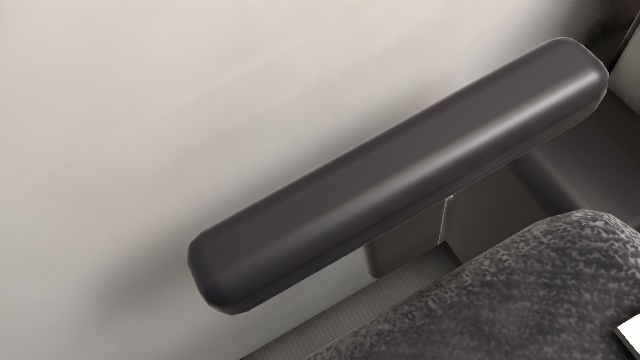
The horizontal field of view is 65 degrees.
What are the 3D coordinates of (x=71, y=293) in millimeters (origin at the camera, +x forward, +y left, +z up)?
(475, 235, -108)

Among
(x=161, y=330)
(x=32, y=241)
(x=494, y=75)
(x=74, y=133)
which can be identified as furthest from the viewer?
(x=161, y=330)

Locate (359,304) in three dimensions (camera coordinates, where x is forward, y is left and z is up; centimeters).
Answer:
(97.6, -7.7, -24.2)

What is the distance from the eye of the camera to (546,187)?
532mm

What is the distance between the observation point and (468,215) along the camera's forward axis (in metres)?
0.776

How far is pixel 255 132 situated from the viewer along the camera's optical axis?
0.415m

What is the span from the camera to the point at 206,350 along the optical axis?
814mm

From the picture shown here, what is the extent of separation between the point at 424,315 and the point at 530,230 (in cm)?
12.9

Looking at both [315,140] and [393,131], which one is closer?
[393,131]

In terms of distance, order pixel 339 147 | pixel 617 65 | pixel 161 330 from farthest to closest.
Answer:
pixel 161 330
pixel 617 65
pixel 339 147

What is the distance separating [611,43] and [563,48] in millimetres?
291

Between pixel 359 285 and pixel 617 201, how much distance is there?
20.91 inches

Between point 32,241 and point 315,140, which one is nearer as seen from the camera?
point 32,241

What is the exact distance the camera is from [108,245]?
0.442 metres

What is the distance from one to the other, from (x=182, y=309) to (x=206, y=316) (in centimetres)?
6.7

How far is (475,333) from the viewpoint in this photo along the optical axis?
397 millimetres

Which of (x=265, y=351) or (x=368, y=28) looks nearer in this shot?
(x=368, y=28)

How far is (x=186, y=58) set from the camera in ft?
1.046

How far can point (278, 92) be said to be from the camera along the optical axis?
0.389m

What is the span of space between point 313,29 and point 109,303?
1.197 ft

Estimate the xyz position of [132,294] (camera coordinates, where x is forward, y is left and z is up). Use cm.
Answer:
(53.7, 20.1, -12.2)

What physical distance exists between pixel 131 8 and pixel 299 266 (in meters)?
0.185

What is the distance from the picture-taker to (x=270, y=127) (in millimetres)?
420
